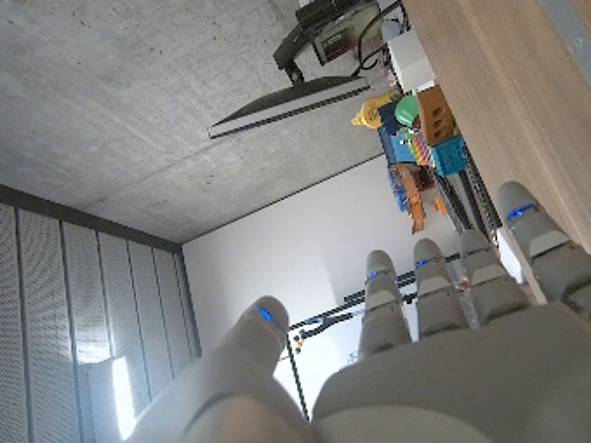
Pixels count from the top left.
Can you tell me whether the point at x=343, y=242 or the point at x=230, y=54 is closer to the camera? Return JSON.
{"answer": "point at x=230, y=54"}
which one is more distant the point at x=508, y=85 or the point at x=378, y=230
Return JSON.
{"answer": "point at x=378, y=230"}
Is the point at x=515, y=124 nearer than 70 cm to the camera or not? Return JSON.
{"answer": true}
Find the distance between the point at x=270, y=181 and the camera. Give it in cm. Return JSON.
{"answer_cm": 229}
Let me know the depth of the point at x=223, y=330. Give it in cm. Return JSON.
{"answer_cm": 242}
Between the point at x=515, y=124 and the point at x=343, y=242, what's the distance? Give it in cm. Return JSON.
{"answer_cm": 207}
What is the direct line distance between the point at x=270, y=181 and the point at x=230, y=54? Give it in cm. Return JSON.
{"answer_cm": 96}
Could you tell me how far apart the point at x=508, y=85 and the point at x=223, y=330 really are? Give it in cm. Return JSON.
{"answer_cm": 235}
